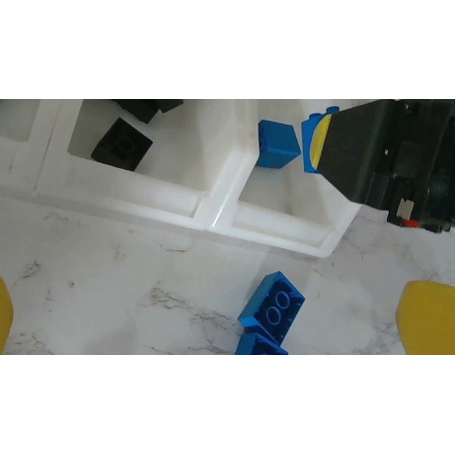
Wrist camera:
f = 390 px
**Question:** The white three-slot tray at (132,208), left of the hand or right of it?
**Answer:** left

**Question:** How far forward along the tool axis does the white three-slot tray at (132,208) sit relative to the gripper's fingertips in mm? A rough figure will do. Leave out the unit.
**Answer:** 146

